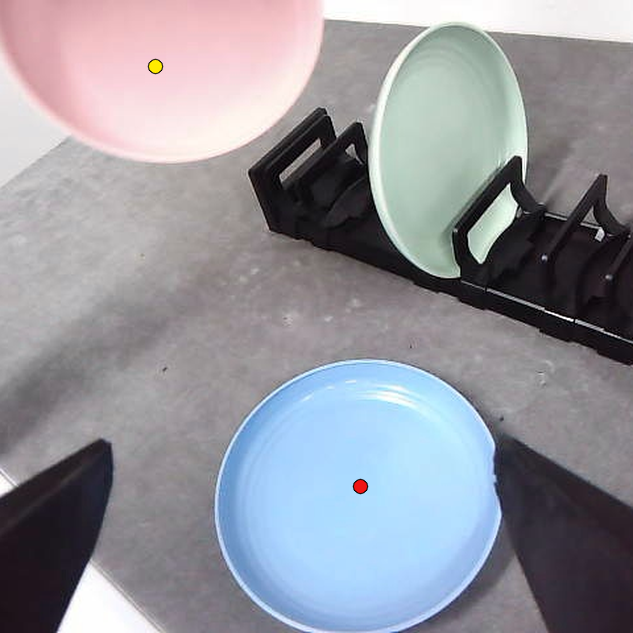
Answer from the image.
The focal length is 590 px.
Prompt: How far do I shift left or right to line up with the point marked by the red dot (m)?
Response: Maybe 0.040 metres to the right.

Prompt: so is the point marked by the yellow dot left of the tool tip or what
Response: yes

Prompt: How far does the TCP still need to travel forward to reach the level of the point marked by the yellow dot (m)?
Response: 0.301 metres forward.

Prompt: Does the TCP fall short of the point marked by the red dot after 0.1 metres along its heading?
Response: yes

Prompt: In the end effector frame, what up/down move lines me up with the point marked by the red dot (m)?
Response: Around 0.197 metres down, I think.

